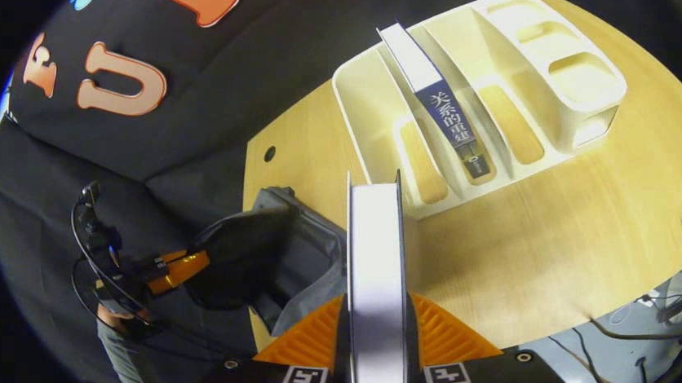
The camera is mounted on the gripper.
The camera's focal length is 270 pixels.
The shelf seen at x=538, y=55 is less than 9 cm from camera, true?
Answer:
No
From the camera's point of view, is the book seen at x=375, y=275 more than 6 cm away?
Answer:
Yes
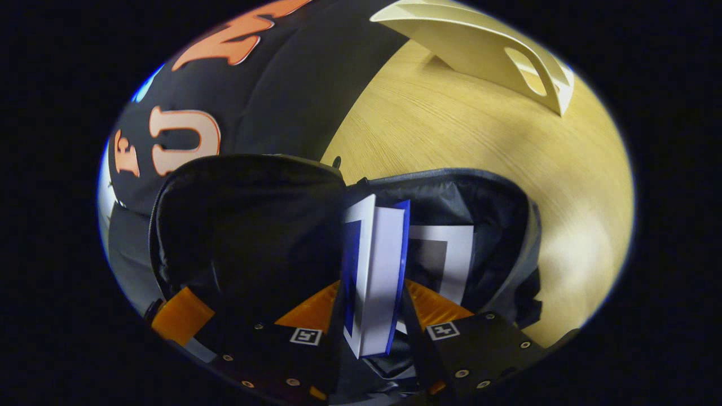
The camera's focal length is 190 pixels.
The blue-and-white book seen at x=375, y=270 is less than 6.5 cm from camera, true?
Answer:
No
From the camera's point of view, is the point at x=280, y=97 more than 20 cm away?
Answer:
Yes
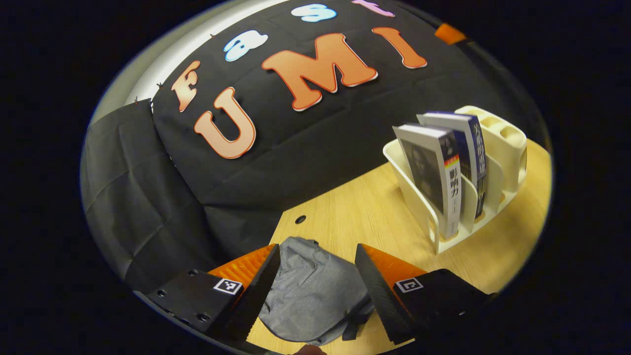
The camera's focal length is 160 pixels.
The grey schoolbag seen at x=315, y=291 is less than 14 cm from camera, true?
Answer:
No
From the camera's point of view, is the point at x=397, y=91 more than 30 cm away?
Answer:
Yes
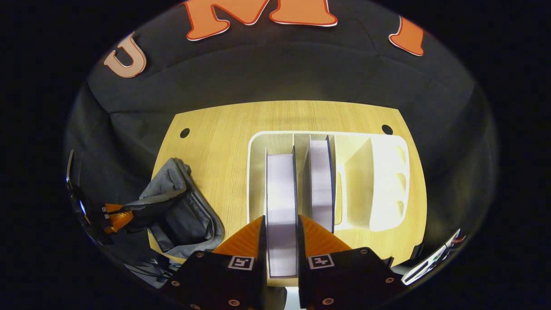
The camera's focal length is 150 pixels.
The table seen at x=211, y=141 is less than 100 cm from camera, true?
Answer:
Yes
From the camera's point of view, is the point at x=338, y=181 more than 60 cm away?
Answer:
No
